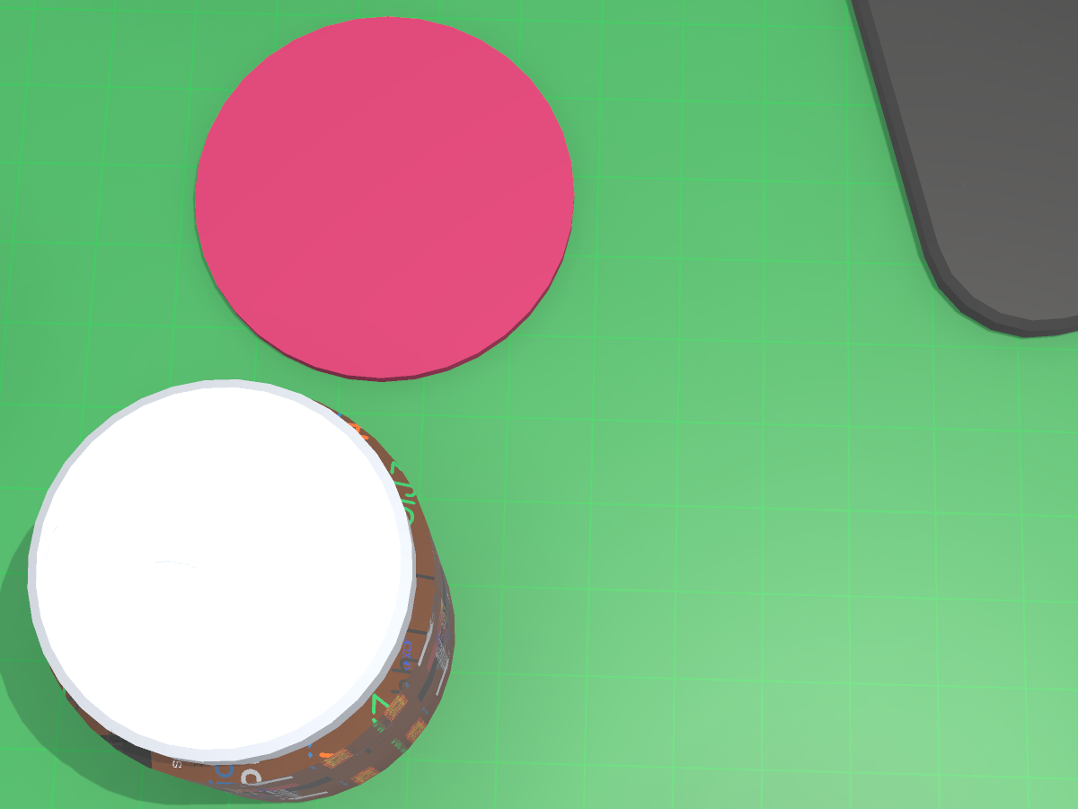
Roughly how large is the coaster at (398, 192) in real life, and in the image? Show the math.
Physical size ~ 9.0 cm
Edges: (213, 275), (557, 122)
Apparent size = sqrt((557 - 213)**2 + (275 - 122)**2) = 376 px
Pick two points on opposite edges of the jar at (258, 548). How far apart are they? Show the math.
Physical size ~ 7.3 cm
Edges: (184, 778), (307, 398)
Apparent size = sqrt((307 - 184)**2 + (778 - 398)**2) = 399 px
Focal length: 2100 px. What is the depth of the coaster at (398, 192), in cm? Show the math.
Depth = focal length * physical size / apparent size = 2100 * 9.0 / 376 = 50.3 cm
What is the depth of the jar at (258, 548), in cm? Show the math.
Depth = focal length * physical size / apparent size = 2100 * 7.3 / 399 = 38.4 cm
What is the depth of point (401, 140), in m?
0.503
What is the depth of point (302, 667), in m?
0.369
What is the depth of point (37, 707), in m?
0.477
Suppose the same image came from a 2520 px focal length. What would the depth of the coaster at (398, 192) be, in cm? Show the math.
Depth = focal length * physical size / apparent size = 2520 * 9.0 / 376 = 60.3 cm
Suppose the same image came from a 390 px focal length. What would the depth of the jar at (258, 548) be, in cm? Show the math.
Depth = focal length * physical size / apparent size = 390 * 7.3 / 399 = 7.1 cm
